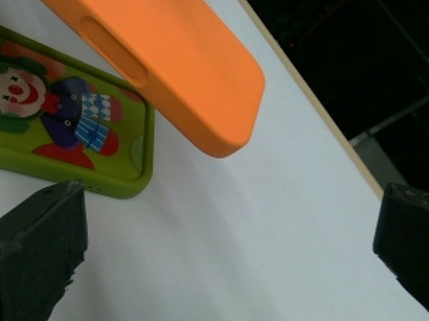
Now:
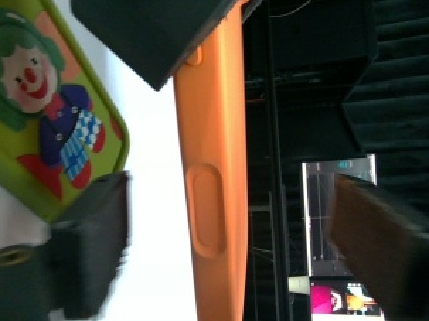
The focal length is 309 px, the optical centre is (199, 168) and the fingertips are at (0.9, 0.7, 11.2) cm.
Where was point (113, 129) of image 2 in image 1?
[128, 96]
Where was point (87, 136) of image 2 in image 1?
[98, 112]
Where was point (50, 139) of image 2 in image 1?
[59, 127]
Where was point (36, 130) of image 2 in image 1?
[41, 126]
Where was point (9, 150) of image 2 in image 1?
[23, 148]
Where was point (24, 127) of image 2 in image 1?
[29, 128]
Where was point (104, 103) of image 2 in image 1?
[105, 81]
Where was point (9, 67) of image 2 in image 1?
out of view
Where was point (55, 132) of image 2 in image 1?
[62, 120]
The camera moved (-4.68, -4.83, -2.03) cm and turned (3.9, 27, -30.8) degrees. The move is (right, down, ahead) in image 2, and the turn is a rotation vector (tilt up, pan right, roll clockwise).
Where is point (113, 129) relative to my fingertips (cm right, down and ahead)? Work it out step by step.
Same point in image 1: (128, 96)
Lens distortion: small
Without the rotation = (128, 96) rotated by (-3.9, -27, 30.8) degrees = (11, 30)
Parallax in x = 11 - 113 = -102 px
Pixels from centre = 11 - 199 = -188 px
Depth = (focal length * move right - pixels from centre * move ahead) / parallax = (309 * (-4.68) - (-188) * (-2.03)) / (-102) = (-1446.12 - 381.64) / (-102) = -1827.76 / (-102) = 17.9 cm
Right of the camera = (x - centre x) * depth / focal length = (113 - 199) * 17.9 / 309 = -5.0 cm
Down from the camera = (y - centre y) * depth / focal length = (129 - 168) * 17.9 / 309 = -2.3 cm
Offset = (right, down, depth) - fingertips = (-5.0, -2.3, 17.9) - (0.9, 0.7, 11.2) = (-5.9, -3.0, 6.7) cm
Is that point where the fingertips would close? no
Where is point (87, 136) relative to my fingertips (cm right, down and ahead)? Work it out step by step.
Same point in image 1: (98, 112)
Lens distortion: small
Without the rotation = (98, 112) rotated by (-3.9, -27, 30.8) degrees = (-40, 19)
Parallax in x = -40 - 87 = -127 px
Pixels from centre = -40 - 199 = -239 px
Depth = (focal length * move right - pixels from centre * move ahead) / parallax = (309 * (-4.68) - (-239) * (-2.03)) / (-127) = (-1446.12 - 485.17) / (-127) = -1931.29 / (-127) = 15.2 cm
Right of the camera = (x - centre x) * depth / focal length = (87 - 199) * 15.2 / 309 = -5.5 cm
Down from the camera = (y - centre y) * depth / focal length = (136 - 168) * 15.2 / 309 = -1.6 cm
Offset = (right, down, depth) - fingertips = (-5.5, -1.6, 15.2) - (0.9, 0.7, 11.2) = (-6.4, -2.3, 4.0) cm
Is that point where the fingertips would close? no
